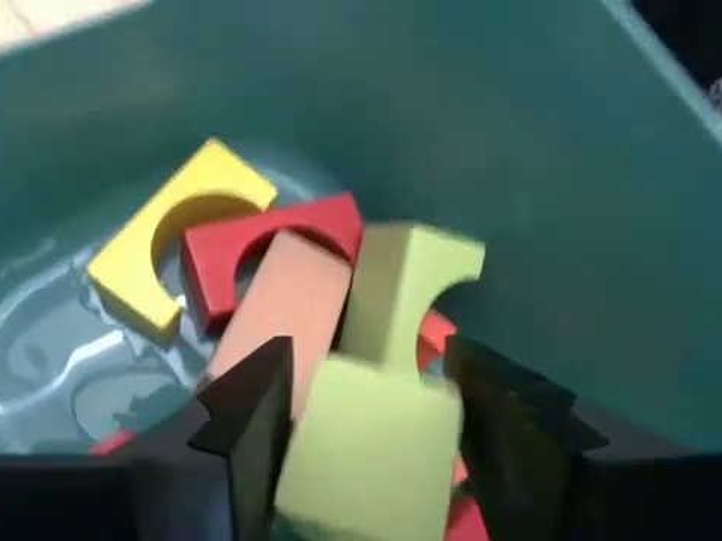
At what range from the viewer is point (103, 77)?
12.0cm

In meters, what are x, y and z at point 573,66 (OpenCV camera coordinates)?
(0.050, -0.048, 0.119)

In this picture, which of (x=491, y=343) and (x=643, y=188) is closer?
(x=643, y=188)

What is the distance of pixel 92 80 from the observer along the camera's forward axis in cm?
11.9

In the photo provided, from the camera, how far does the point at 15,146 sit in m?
0.118

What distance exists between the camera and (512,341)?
0.178 metres

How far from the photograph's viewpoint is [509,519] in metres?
0.078

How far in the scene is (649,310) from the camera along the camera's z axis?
13.8 cm

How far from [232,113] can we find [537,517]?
0.482 ft

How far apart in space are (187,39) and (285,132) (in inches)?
2.22

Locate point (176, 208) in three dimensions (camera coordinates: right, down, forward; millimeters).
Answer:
(-60, -20, 154)

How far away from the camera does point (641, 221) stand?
0.128m

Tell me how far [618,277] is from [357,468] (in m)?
0.098

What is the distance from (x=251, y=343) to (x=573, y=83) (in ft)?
0.348

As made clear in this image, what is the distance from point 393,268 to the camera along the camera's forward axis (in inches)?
5.76

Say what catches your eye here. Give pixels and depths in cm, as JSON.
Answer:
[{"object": "red arch", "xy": [215, 253], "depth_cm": 15.0}, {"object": "yellow-green arch block", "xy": [387, 346], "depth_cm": 13.8}, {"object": "yellow arch", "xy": [173, 226], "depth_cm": 15.9}]

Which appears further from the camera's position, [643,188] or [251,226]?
[251,226]

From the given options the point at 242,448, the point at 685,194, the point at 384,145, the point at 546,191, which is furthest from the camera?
the point at 384,145
